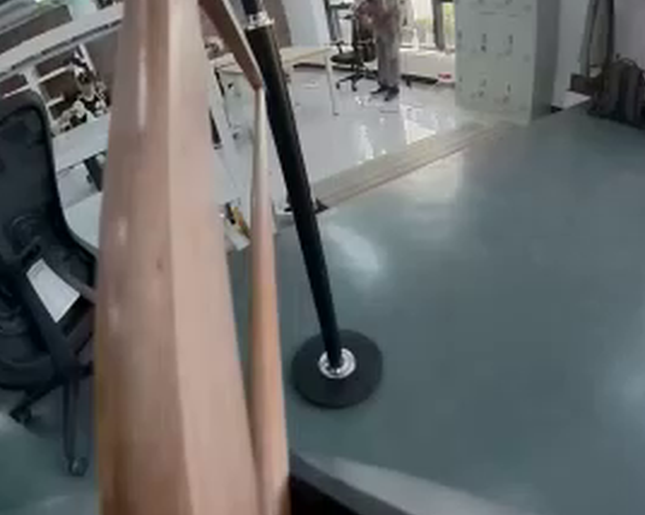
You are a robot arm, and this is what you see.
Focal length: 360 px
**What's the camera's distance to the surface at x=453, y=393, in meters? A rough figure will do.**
1.05 m

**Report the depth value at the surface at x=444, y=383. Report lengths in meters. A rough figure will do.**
1.08 m

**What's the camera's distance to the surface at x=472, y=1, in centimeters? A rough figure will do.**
293 cm

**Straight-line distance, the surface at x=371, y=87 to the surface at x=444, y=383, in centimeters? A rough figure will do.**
417 cm

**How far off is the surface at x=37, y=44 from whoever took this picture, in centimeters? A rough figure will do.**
91 cm

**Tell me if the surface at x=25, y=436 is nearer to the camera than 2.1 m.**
yes

